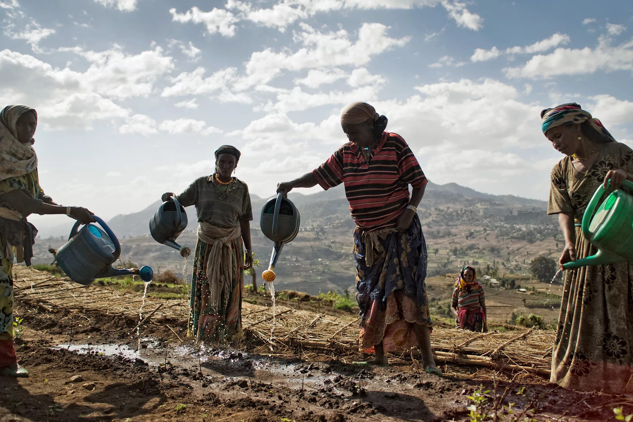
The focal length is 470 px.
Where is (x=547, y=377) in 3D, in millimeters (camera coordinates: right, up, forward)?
(1701, -1224, 3399)

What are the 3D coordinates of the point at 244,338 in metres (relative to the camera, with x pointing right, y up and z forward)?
(-0.76, -1.35, 4.98)

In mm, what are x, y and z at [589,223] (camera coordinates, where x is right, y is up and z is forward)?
(1617, -74, 2718)

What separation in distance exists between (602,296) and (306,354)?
2566mm

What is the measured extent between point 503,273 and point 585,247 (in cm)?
4247

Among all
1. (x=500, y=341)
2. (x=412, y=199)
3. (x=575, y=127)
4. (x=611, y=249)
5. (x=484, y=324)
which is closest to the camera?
(x=611, y=249)

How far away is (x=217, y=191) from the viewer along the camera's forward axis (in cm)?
459

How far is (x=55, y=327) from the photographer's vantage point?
18.9 ft

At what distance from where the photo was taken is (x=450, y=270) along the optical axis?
6087 centimetres

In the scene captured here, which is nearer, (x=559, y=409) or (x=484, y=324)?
(x=559, y=409)

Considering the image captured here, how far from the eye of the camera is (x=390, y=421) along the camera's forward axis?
2.62 metres

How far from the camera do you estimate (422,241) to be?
355 centimetres

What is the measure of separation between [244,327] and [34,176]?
99.4 inches

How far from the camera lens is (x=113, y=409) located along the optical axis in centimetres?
292

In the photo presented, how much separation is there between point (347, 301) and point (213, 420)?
26.3 ft

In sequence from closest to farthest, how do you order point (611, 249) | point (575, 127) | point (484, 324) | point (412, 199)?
point (611, 249)
point (575, 127)
point (412, 199)
point (484, 324)

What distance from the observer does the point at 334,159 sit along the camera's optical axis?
3.83 meters

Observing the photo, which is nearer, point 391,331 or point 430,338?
point 391,331

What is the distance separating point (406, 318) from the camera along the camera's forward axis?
11.4 feet

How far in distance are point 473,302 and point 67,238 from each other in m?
5.32

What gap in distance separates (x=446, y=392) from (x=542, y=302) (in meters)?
21.2

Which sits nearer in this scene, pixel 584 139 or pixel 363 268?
pixel 584 139

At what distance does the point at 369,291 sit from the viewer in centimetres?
367
